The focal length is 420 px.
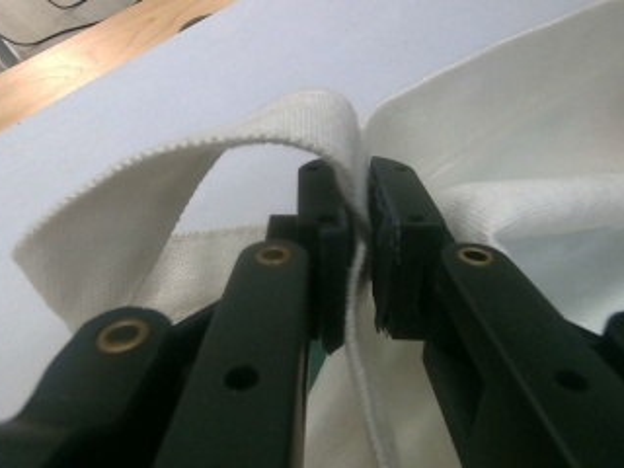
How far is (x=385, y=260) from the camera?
3.69 inches

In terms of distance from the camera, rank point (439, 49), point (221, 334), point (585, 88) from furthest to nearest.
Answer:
point (439, 49)
point (585, 88)
point (221, 334)

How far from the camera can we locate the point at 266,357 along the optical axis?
0.059 meters

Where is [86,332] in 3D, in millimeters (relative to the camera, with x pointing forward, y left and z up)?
(68, 36, -16)

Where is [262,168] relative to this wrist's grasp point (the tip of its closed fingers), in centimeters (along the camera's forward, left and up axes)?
(10.0, 3.1, 2.7)

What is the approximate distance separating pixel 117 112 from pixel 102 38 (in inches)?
5.03

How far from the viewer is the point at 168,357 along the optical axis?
6.8 centimetres

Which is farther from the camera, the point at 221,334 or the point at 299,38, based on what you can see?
the point at 299,38

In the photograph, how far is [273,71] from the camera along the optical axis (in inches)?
10.25

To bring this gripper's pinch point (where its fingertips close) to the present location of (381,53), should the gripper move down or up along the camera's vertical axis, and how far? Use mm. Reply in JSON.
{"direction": "up", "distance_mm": 107}

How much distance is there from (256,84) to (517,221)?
0.183 m

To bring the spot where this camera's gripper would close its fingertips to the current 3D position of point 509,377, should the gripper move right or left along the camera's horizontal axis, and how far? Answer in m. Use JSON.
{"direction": "right", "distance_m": 0.020}

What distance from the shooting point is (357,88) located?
0.801 ft

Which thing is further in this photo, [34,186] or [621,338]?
[34,186]

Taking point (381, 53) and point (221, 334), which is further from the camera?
point (381, 53)

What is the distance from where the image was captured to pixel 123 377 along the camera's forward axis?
0.194ft

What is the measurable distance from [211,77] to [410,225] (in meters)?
0.217

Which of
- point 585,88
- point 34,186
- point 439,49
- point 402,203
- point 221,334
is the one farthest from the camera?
point 439,49

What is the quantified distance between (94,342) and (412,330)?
0.203 ft

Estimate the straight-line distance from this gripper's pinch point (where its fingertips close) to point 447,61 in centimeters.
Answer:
18.8

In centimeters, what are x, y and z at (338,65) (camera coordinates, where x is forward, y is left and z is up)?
(25.8, -1.6, 10.3)

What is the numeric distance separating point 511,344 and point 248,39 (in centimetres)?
27.3

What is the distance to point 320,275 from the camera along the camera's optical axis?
90 mm

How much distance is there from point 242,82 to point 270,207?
0.343 feet

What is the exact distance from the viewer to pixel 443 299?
0.261 feet

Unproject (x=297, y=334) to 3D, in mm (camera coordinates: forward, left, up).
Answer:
(64, 2, -15)

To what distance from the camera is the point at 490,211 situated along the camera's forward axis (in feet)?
0.401
